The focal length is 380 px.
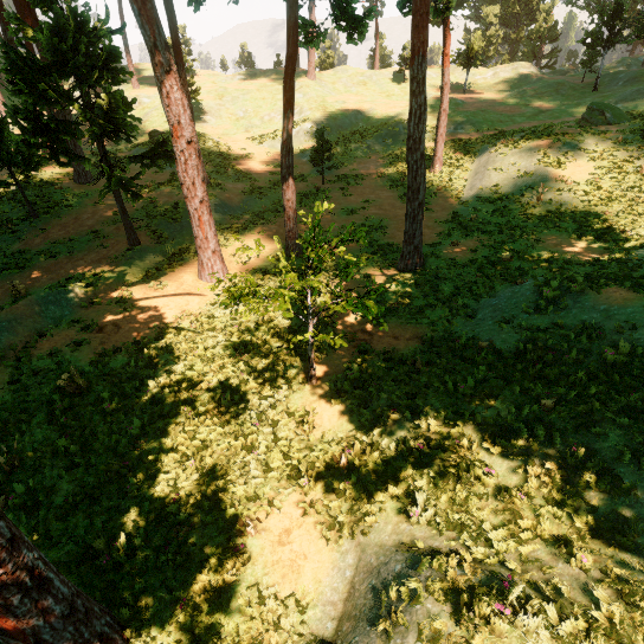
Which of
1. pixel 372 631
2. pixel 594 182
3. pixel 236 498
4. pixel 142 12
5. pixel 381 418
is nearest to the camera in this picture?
pixel 372 631

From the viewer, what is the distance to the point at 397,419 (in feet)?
31.2

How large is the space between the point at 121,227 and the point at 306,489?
60.3ft

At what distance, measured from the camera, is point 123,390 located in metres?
12.0

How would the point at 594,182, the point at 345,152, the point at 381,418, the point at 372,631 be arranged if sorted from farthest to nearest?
the point at 345,152
the point at 594,182
the point at 381,418
the point at 372,631

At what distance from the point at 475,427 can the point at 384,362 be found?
12.6 feet

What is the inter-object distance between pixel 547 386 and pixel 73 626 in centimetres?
1004

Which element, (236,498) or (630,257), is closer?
(236,498)

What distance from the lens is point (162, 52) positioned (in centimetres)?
1254

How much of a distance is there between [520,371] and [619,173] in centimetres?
1642

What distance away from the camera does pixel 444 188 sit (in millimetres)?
24745

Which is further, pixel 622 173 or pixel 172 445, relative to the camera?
pixel 622 173

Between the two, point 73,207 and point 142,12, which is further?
point 73,207

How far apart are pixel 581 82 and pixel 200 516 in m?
50.9

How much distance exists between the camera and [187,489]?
902 centimetres

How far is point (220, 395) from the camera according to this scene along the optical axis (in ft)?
37.4

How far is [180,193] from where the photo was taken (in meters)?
23.7

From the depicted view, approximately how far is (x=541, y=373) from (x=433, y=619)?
250 inches

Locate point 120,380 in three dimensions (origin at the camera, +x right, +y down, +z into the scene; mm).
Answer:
(-6505, 1923, 12311)

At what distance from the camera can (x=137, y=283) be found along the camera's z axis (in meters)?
17.1

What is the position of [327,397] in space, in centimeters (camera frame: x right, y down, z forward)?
(17, 223, 1103)

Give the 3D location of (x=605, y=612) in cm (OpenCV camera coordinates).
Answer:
(382, 392, 484)

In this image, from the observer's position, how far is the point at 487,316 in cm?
1254
